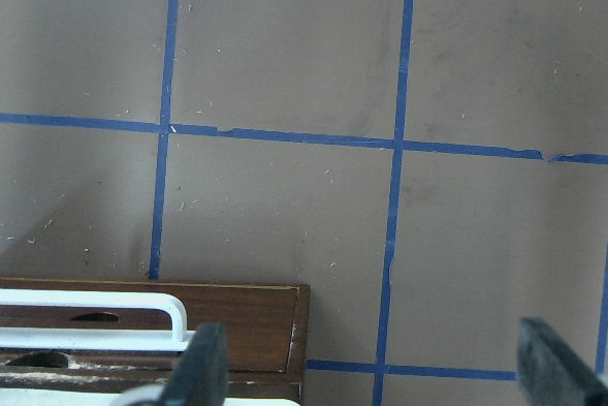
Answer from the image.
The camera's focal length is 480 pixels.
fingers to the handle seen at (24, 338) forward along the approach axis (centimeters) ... 19.6
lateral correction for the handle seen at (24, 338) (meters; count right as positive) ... -0.252
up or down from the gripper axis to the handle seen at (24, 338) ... down
